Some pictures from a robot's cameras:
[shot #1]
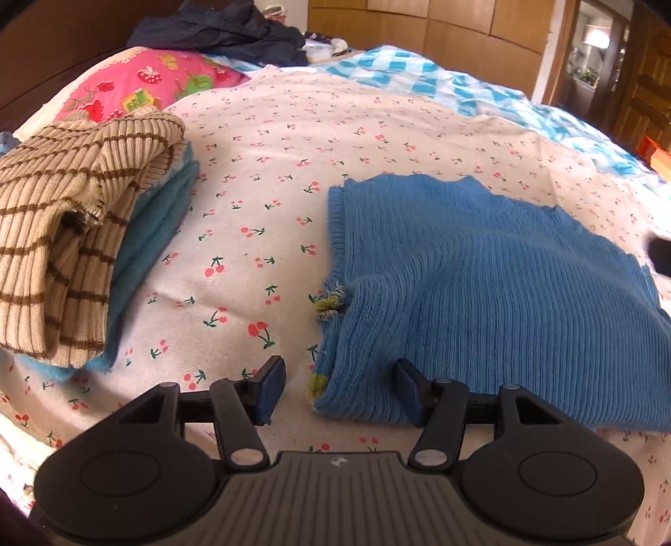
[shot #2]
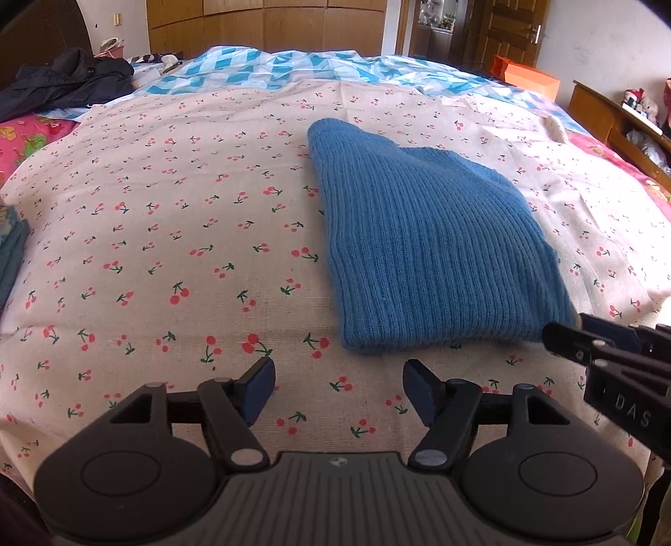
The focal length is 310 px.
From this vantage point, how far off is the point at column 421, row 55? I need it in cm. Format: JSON {"value_cm": 373.1}
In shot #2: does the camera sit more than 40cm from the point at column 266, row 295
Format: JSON {"value": false}
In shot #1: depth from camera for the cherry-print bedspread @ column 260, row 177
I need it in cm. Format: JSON {"value_cm": 27.7}
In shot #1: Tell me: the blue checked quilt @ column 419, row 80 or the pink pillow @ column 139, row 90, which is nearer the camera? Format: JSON {"value": "pink pillow"}
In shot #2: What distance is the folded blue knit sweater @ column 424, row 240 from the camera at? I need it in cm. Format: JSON {"value_cm": 17.9}
